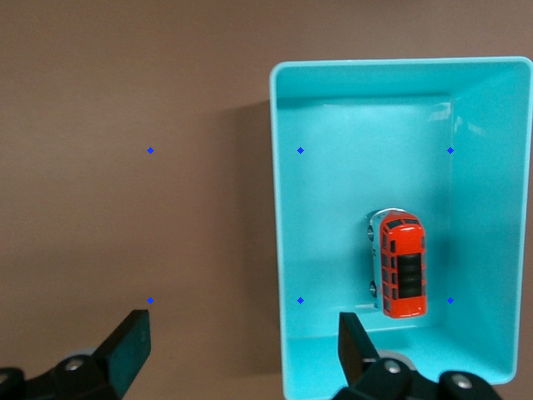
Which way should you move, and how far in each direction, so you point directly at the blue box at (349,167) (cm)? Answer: 11 cm to the right and 7 cm up
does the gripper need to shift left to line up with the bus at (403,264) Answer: no
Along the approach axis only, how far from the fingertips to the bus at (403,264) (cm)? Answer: 18 cm
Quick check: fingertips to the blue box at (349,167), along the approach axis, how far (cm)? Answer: 24 cm
